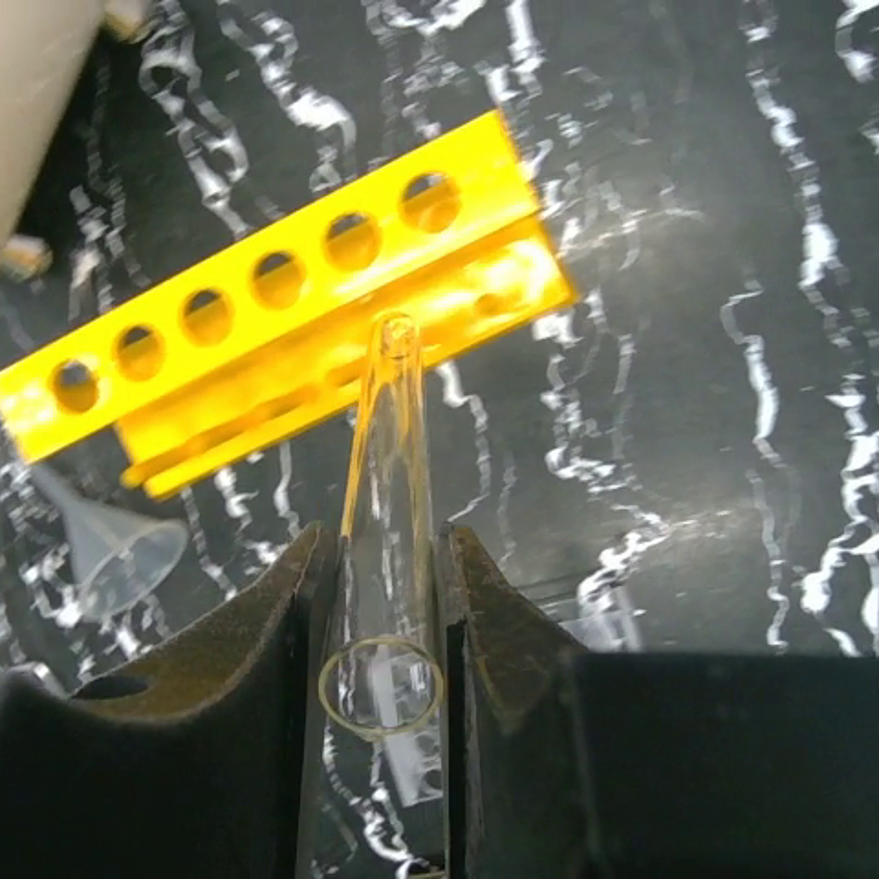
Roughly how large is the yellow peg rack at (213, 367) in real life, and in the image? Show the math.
Real span ~ 22.6 cm
Opposite edges: (28, 459), (537, 204)
Span in the image = sqrt((537 - 28)**2 + (459 - 204)**2) = 569 px
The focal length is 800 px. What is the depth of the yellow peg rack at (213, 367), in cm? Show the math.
Distance from the camera = focal length * real span / span in the image = 800 * 22.6 / 569 = 31.8 cm
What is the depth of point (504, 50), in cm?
35.8
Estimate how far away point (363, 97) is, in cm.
37.0
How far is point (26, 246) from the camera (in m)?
0.38
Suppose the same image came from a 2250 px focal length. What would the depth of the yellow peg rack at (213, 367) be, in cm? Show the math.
Distance from the camera = focal length * real span / span in the image = 2250 * 22.6 / 569 = 89.4 cm
